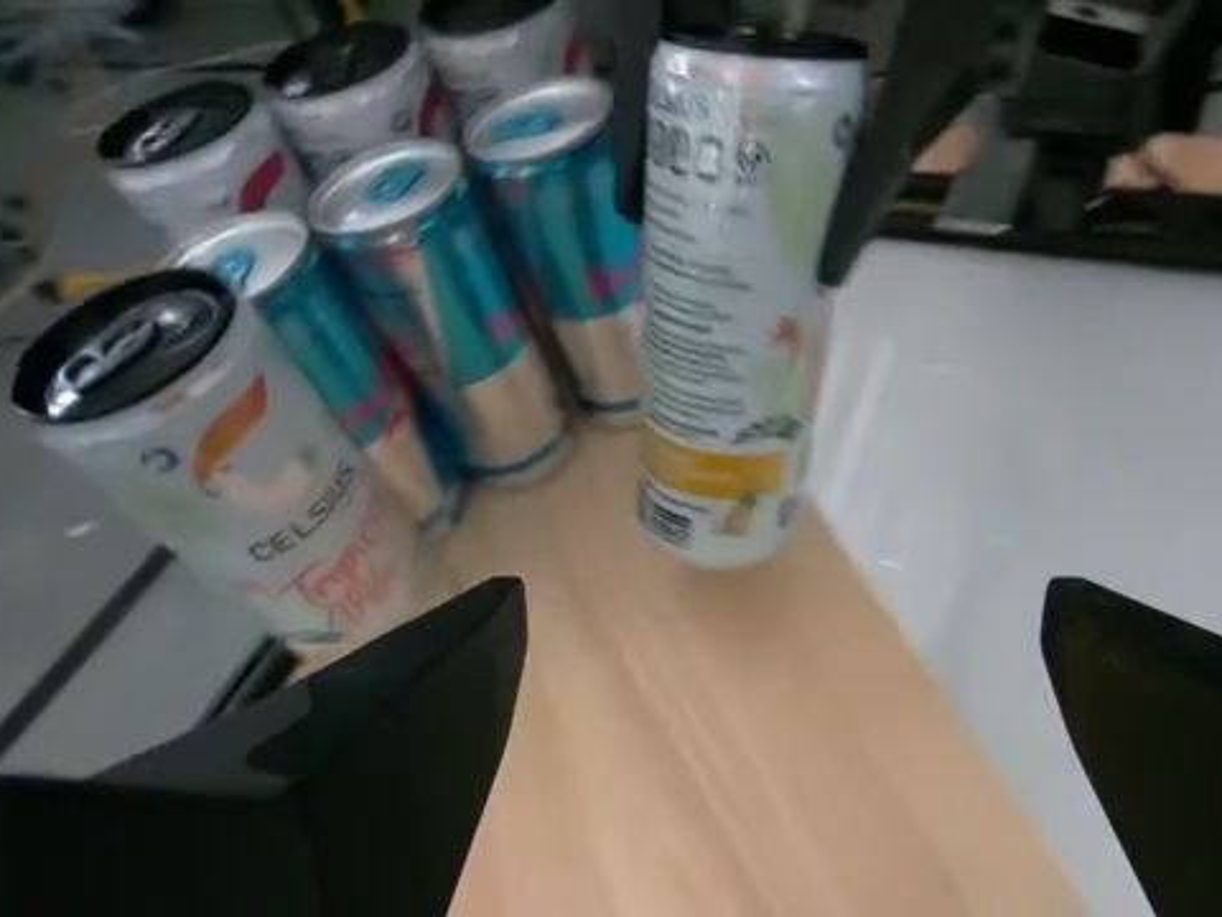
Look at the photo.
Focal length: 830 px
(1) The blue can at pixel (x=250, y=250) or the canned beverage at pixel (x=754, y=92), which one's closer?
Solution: the canned beverage
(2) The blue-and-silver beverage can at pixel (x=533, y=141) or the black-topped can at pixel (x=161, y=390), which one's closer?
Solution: the black-topped can
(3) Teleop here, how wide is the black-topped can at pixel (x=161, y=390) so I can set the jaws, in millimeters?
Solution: 54 millimeters
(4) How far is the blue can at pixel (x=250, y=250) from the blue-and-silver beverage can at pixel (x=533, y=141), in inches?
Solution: 3.8 inches
